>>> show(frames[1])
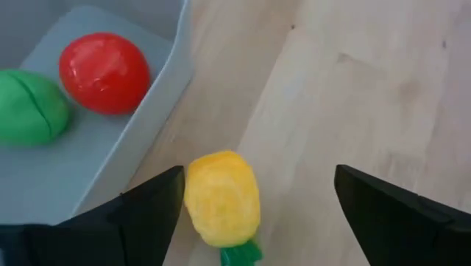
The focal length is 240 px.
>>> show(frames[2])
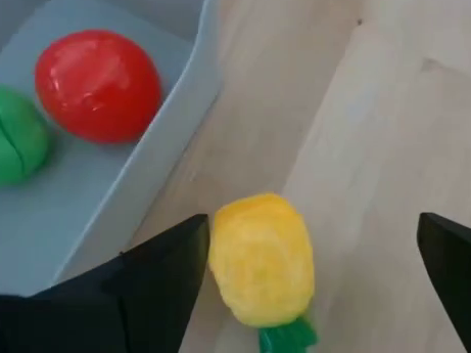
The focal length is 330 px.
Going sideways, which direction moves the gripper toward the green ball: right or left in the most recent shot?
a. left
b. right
a.
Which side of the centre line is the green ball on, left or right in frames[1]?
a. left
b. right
a.
